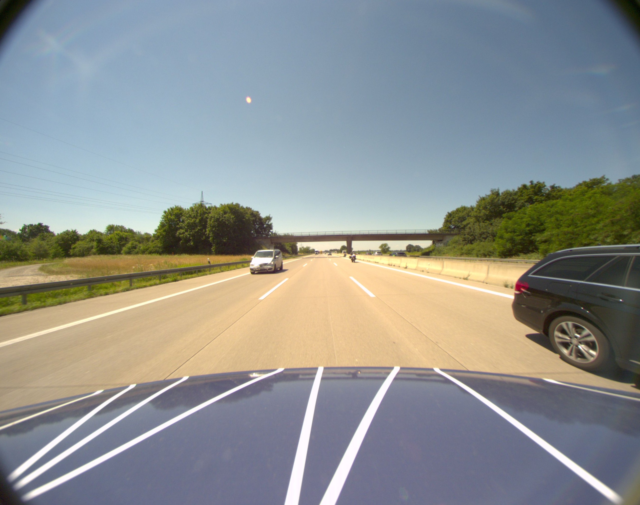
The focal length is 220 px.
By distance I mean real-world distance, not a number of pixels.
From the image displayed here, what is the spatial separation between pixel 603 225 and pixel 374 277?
2588 centimetres

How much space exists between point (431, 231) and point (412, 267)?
5936 cm

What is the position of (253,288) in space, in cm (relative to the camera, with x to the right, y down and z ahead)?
(-327, 160, 1089)

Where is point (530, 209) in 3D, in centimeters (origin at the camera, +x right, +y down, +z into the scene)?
(3614, -788, 3889)

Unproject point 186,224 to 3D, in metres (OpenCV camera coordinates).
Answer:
(-38.99, -8.98, 65.01)

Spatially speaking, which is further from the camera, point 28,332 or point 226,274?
point 226,274

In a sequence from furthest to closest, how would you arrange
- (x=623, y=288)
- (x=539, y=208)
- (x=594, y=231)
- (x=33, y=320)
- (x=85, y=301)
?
(x=539, y=208)
(x=594, y=231)
(x=85, y=301)
(x=33, y=320)
(x=623, y=288)

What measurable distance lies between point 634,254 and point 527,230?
1400 centimetres

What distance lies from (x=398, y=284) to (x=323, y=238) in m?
54.5

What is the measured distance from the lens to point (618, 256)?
21.9 metres

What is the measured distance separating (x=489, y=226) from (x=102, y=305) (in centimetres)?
5897

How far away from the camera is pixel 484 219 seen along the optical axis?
164 ft

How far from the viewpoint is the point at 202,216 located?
214 ft

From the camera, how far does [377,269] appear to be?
19.1 metres

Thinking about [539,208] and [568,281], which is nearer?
[568,281]

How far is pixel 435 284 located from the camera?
407 inches

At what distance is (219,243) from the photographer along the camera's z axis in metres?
69.0

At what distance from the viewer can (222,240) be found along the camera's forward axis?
195 ft

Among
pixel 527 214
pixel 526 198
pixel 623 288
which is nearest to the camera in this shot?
pixel 623 288

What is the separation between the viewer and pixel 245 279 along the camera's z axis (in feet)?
48.2

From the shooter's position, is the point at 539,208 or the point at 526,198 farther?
the point at 526,198

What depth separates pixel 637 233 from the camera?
20605 mm

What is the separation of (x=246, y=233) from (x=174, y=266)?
4135cm
